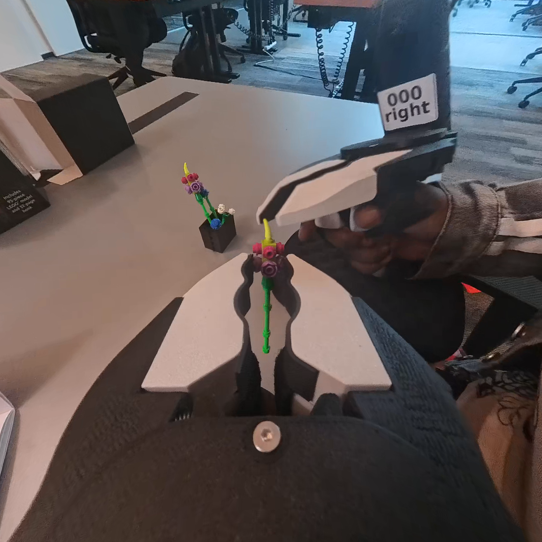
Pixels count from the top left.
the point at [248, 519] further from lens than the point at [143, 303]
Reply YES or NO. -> NO
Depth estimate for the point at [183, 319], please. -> 8 cm
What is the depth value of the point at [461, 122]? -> 207 cm
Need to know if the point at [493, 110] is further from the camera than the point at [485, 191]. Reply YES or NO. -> YES
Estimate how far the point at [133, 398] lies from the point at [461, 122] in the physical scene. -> 293 cm
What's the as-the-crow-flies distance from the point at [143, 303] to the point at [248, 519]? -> 24 cm
